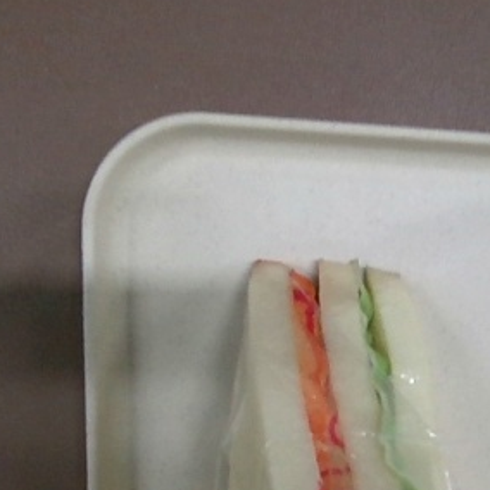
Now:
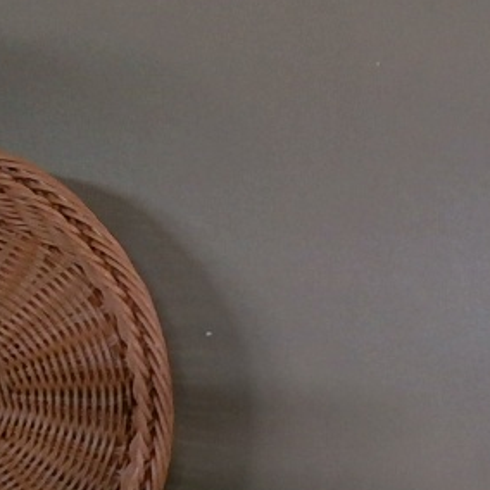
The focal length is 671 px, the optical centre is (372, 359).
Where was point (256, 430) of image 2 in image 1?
out of view
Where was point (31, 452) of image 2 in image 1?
out of view
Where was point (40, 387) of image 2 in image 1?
out of view
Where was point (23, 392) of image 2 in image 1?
out of view
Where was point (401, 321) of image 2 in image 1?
out of view
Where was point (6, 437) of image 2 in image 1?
out of view
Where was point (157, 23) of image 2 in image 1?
out of view
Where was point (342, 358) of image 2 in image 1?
out of view
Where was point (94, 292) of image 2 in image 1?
out of view
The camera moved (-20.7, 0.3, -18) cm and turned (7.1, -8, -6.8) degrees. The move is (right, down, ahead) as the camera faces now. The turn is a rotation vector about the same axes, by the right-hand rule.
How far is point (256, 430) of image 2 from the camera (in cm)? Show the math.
Same point in image 1: out of view, so can't triangulate
Depth by eye ≈ 40.5 cm
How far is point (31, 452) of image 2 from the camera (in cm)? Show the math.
Same point in image 1: out of view, so can't triangulate
Depth by eye ≈ 39.7 cm
